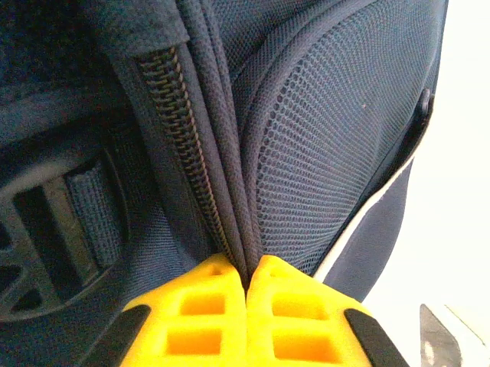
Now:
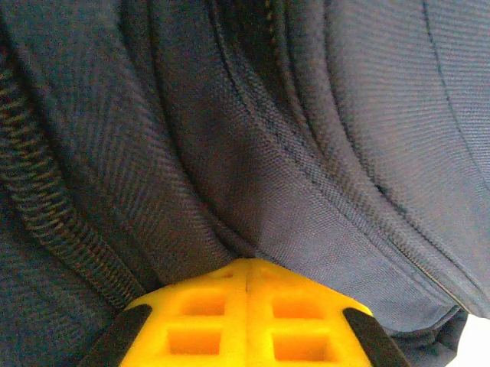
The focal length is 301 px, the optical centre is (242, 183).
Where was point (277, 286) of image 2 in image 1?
moved
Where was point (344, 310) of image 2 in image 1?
on the gripper
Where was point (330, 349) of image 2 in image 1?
on the gripper
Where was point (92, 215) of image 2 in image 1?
moved
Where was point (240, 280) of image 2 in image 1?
moved
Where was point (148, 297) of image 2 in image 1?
on the gripper
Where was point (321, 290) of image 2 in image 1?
on the gripper
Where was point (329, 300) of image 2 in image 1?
on the gripper
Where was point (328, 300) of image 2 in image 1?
on the gripper
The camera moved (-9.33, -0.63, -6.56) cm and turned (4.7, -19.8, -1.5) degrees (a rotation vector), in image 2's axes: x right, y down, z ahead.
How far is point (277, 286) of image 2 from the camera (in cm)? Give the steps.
In image 1: it moved, so can't triangulate
Depth ≈ 7.2 cm
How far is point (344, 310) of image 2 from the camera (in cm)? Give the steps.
In image 1: it moves with the camera, so can't triangulate
Depth ≈ 6.2 cm
